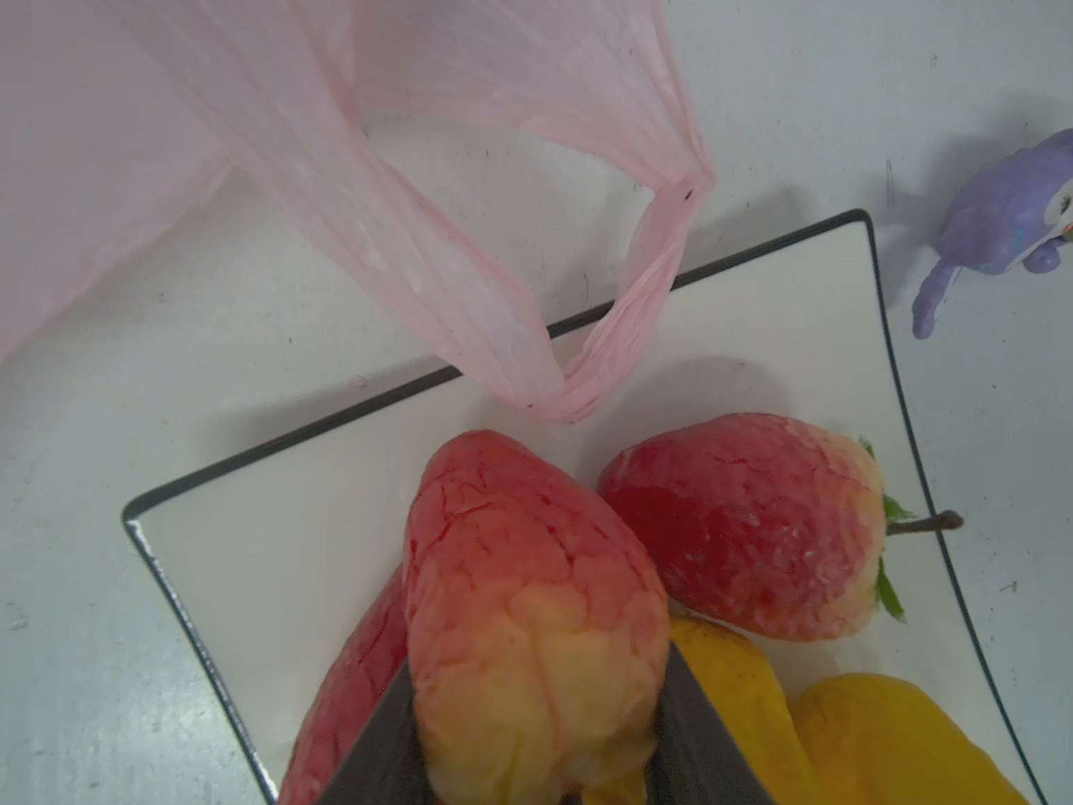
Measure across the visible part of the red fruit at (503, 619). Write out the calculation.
True size ~ 4.7 cm
Edge pixels: (407, 619), (667, 619)
Size in pixels = 667 - 407 = 260 px
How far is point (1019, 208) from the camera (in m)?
0.158
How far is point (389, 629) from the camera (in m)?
0.118
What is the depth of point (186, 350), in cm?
13.5
